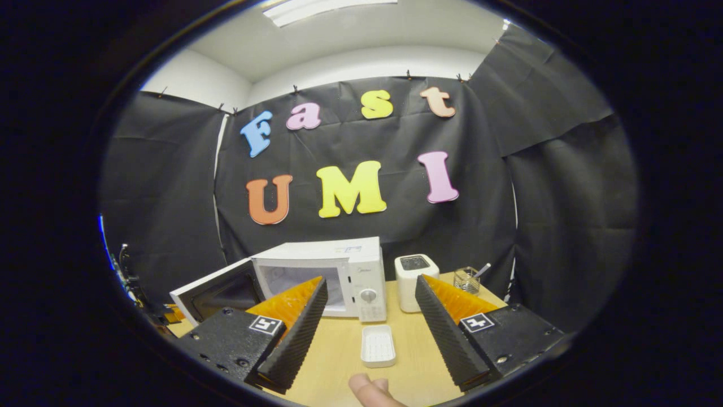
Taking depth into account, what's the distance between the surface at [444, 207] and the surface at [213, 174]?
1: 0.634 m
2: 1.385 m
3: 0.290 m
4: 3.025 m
2

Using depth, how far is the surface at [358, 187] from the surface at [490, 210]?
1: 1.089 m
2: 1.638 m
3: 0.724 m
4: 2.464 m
3

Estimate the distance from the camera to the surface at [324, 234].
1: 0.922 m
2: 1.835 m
1

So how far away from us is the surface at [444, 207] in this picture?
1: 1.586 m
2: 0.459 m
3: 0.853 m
3

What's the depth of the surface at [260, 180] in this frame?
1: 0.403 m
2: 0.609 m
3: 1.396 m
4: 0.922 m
4

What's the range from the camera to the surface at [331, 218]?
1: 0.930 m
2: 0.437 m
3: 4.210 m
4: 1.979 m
1

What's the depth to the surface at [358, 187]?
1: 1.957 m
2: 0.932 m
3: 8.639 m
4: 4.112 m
2

